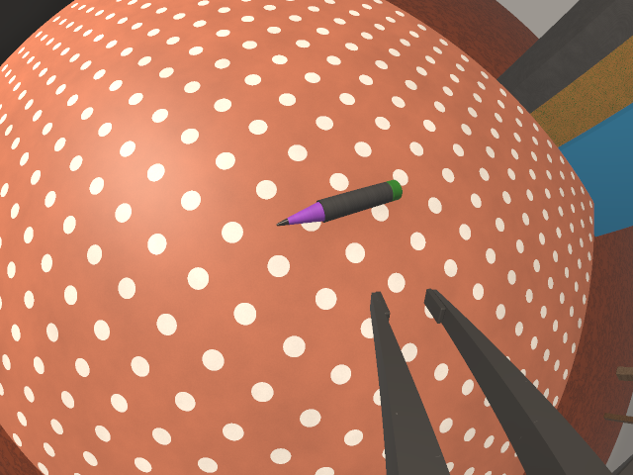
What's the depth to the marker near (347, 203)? around 16.4 centimetres
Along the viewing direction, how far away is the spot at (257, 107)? around 18.3 centimetres
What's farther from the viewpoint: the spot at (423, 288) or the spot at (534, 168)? the spot at (534, 168)
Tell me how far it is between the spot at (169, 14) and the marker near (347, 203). around 28.9 centimetres
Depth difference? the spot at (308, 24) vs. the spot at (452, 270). around 3.2 centimetres
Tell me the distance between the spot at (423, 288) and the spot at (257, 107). around 18.0 centimetres
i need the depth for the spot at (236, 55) around 19.1 centimetres
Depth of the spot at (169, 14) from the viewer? around 19.1 centimetres
